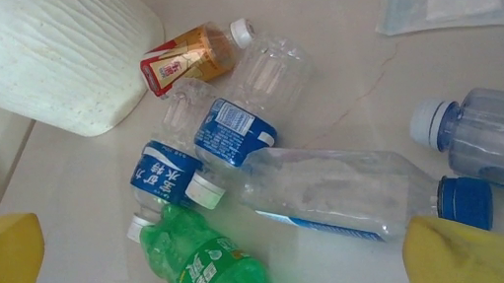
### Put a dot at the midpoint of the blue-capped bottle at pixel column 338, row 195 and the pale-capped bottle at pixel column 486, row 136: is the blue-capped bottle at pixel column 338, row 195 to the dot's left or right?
left

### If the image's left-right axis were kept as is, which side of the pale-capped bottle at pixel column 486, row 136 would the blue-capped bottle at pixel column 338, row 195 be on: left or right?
left

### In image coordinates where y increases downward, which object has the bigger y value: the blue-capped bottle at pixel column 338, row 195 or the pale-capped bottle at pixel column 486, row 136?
the blue-capped bottle

